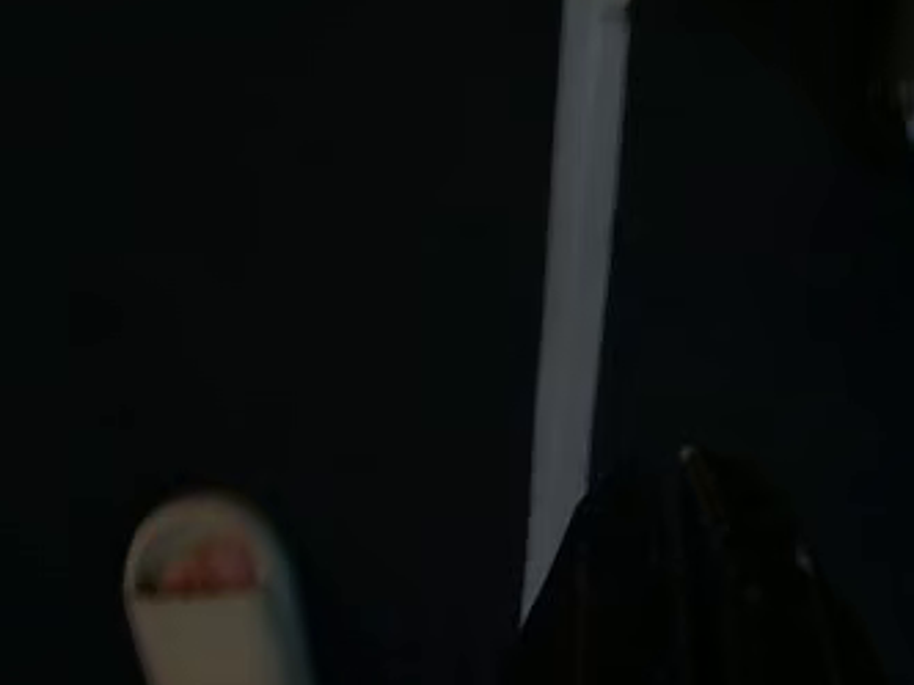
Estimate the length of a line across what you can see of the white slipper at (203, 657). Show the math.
True size ≈ 9.5 cm
Edges: (146, 673), (303, 631)
Apparent size = √((303 - 146)² + (673 - 631)²) = 163 px
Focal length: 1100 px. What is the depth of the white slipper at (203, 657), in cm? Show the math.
Depth = focal length · true size / apparent size = 1100 · 9.5 / 163 = 64.1 cm
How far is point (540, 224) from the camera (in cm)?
56.6
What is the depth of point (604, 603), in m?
0.08
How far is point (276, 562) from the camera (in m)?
0.64
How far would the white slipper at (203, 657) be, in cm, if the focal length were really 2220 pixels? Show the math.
Depth = focal length · true size / apparent size = 2220 · 9.5 / 163 = 129.4 cm
